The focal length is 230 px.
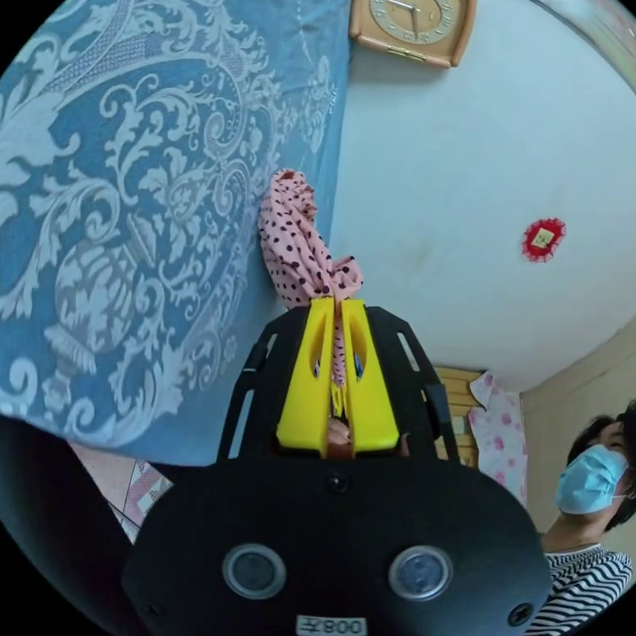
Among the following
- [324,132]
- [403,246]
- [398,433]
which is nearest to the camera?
[398,433]

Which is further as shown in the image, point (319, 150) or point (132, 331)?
point (319, 150)

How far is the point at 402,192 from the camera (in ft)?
3.617

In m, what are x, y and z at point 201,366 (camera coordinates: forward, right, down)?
(0.342, -0.186, 0.078)

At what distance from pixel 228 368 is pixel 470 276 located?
1.695m

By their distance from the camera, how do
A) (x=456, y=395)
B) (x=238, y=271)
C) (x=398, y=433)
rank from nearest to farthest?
1. (x=398, y=433)
2. (x=238, y=271)
3. (x=456, y=395)

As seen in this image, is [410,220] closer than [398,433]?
No

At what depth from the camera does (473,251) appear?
128.0 centimetres

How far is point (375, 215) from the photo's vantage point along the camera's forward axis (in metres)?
1.273

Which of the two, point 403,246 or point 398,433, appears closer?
point 398,433

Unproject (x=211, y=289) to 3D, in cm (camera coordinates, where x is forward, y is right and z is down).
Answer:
(33.0, -16.3, -4.2)

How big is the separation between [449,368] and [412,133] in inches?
105.25

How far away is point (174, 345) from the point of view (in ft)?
0.874

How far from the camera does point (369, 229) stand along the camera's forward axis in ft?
4.469

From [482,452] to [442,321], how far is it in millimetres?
1695

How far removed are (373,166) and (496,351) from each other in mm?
2422

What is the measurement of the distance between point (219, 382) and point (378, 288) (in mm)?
1584

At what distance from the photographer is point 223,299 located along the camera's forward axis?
14.77 inches

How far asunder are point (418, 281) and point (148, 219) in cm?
174.0

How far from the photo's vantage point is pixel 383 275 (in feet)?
5.485

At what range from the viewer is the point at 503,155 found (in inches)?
29.31

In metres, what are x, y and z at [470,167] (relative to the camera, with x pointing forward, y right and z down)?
(0.866, 0.771, -0.775)

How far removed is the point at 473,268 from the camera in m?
1.390
